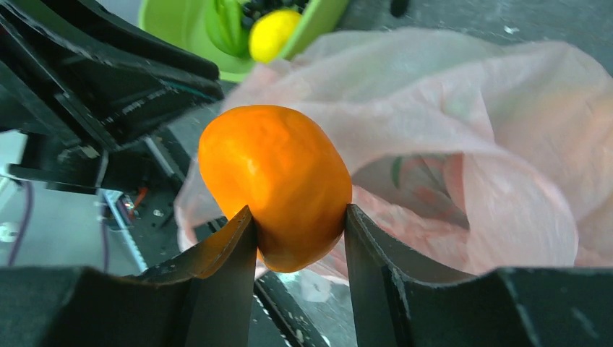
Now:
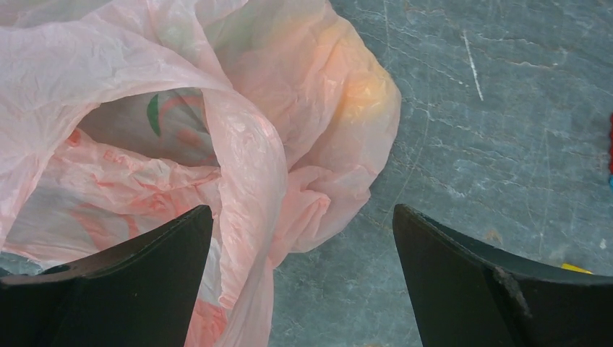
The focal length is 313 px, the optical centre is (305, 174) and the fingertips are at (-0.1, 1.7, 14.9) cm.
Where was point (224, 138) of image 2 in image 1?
[481, 197]
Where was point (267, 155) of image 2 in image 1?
[542, 217]
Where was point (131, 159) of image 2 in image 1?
[377, 202]
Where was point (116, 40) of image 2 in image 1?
[421, 112]
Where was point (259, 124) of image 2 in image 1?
[535, 186]
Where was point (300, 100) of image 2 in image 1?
[570, 170]
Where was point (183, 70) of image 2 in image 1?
[468, 138]
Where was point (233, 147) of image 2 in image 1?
[490, 206]
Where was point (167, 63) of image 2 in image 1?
[456, 131]
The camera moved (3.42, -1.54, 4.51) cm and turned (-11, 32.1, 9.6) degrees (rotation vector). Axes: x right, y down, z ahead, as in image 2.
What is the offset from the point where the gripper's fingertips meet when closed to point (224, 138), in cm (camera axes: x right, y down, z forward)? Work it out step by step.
Same point in image 1: (481, 197)
Lens distortion: small
With the camera's turn undone = (481, 197) rotated by (11, -32.1, -9.6) degrees = (287, 124)
Disparity in x = 287 - 224 = 63 px
Pixels from centre = 287 - 305 = -18 px
Depth = (focal length * move right - pixels from centre * move ahead) / disparity = (313 * 3.42 - (-18) * 4.51) / 63 = (1070.46 - (-81.18)) / 63 = 1151.64 / 63 = 18.3 cm
Right of the camera = (x - centre x) * depth / focal length = (224 - 305) * 18.3 / 313 = -4.7 cm
Down from the camera = (y - centre y) * depth / focal length = (138 - 174) * 18.3 / 313 = -2.1 cm
From the fingertips = (right, down, depth) - fingertips = (-4.7, -2.1, 18.3) - (-0.1, 1.7, 14.9) = (-4.6, -3.8, 3.4) cm
Between the fingers? no
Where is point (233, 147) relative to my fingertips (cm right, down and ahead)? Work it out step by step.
Same point in image 1: (490, 206)
Lens distortion: small
With the camera's turn undone = (490, 206) rotated by (11, -32.1, -9.6) degrees = (295, 131)
Disparity in x = 295 - 233 = 62 px
Pixels from centre = 295 - 305 = -10 px
Depth = (focal length * move right - pixels from centre * move ahead) / disparity = (313 * 3.42 - (-10) * 4.51) / 62 = (1070.46 - (-45.1)) / 62 = 1115.56 / 62 = 18.0 cm
Right of the camera = (x - centre x) * depth / focal length = (233 - 305) * 18.0 / 313 = -4.1 cm
Down from the camera = (y - centre y) * depth / focal length = (147 - 174) * 18.0 / 313 = -1.6 cm
From the fingertips = (right, down, depth) - fingertips = (-4.1, -1.6, 18.0) - (-0.1, 1.7, 14.9) = (-4.0, -3.3, 3.1) cm
Between the fingers? no
